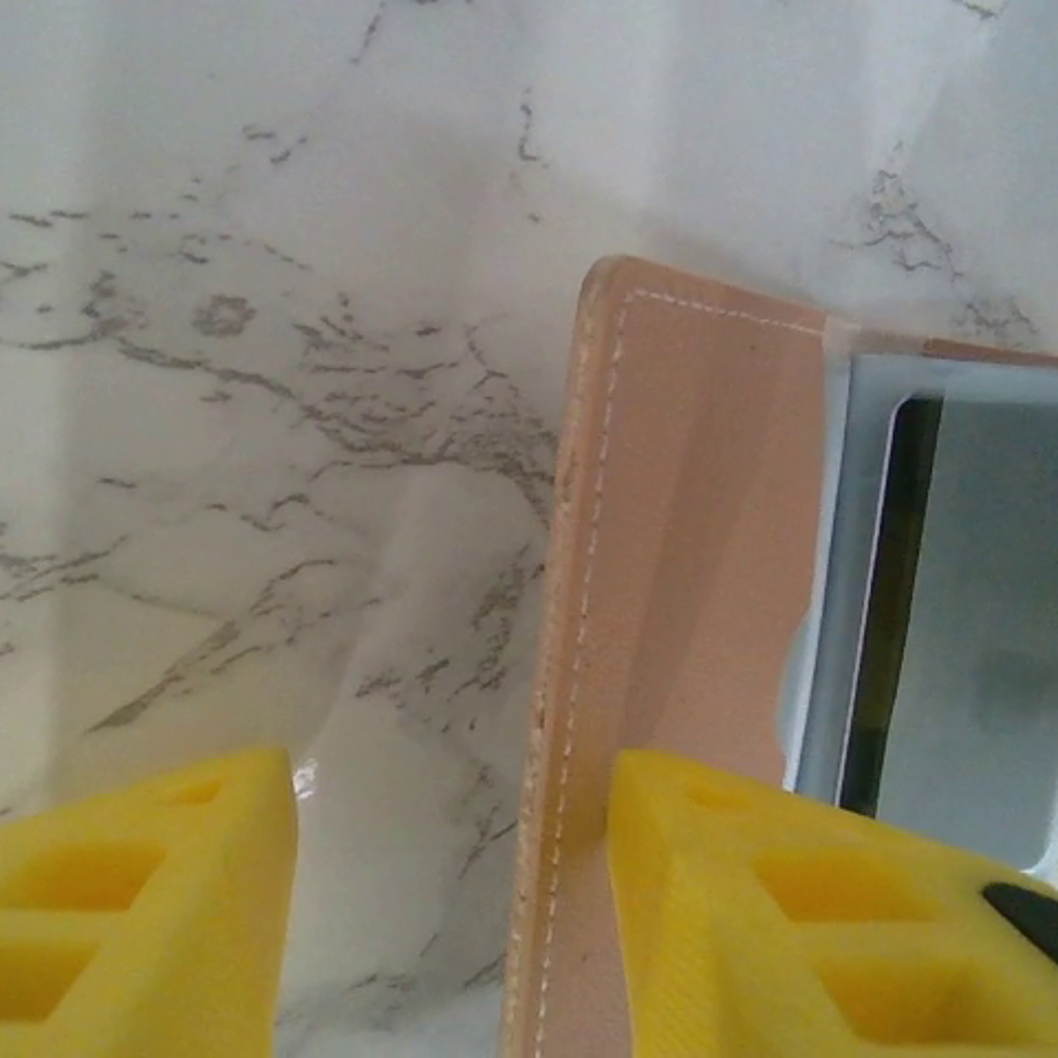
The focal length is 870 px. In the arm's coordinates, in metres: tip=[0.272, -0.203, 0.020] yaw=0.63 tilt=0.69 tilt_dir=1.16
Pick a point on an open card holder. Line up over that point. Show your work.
Open card holder: pixel (668, 662)
Where the gripper would land: (402, 757)
Gap right in the picture ≈ 0.024 m
Gap up in the picture ≈ 0.013 m
Picture right, in the arm's axes = (cos(yaw), sin(yaw)) = (cos(0.63), sin(0.63)) = (0.808, 0.589)
Picture up, in the arm's axes = (-sin(yaw), cos(yaw)) = (-0.589, 0.808)
Move = gap right × picture right + gap up × picture up = 0.024 × (0.808, 0.589) + 0.013 × (-0.589, 0.808) = (0.012, 0.025) m
Target = tip + move = (0.272, -0.203) + (0.012, 0.025) = (0.284, -0.178) m
Length of the move = √(0.012² + 0.025²) = 0.028 m
Lined up to begin with (within 0.02 m)? 0.028 ≥ 0.02, so no
